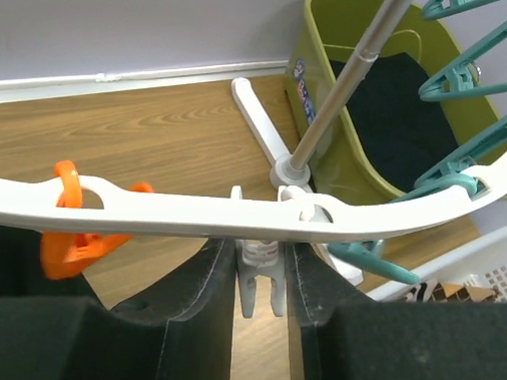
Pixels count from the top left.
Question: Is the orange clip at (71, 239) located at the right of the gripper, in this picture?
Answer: nope

